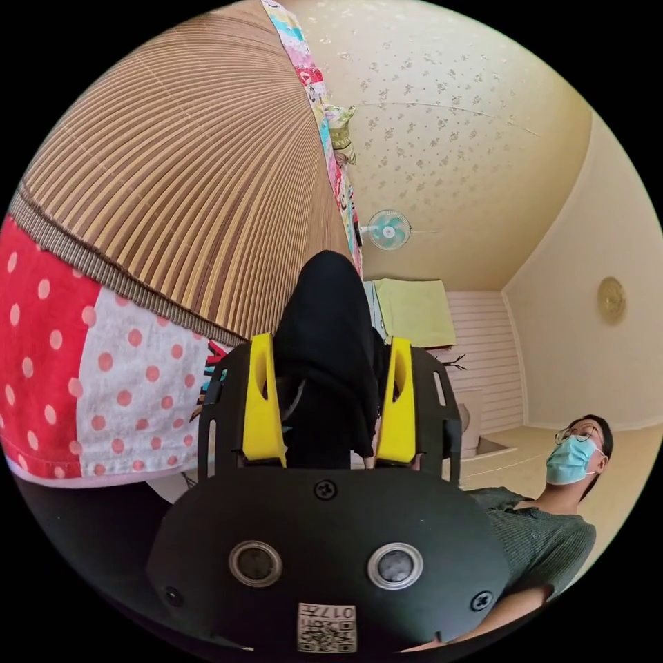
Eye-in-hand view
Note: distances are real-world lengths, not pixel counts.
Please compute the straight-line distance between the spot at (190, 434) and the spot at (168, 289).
5.1 in.

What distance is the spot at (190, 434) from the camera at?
5.5 in.

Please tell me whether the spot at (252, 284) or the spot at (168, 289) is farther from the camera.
The spot at (252, 284).

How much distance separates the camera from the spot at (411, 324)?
126.5 in.

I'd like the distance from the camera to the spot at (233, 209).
7.6 in.

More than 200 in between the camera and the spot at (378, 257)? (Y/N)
N.

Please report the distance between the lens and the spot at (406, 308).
129.0 in.

